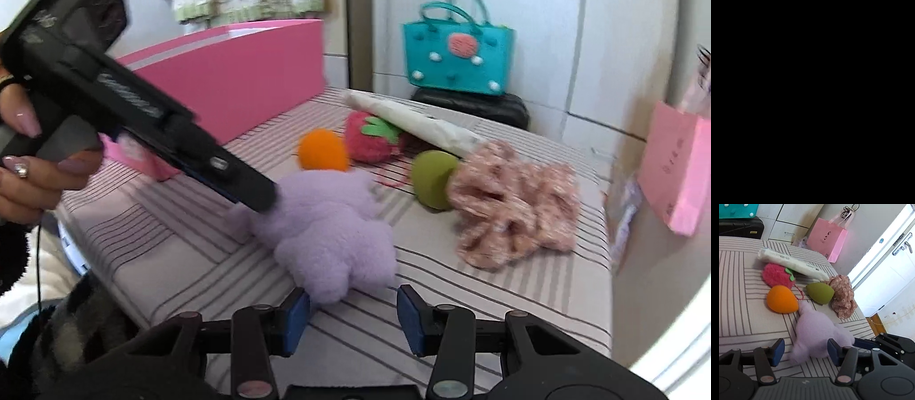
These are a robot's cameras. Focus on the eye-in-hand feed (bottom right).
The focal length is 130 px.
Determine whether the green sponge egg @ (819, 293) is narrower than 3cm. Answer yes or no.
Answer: no
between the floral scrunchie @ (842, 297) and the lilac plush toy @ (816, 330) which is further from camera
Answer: The floral scrunchie is further.
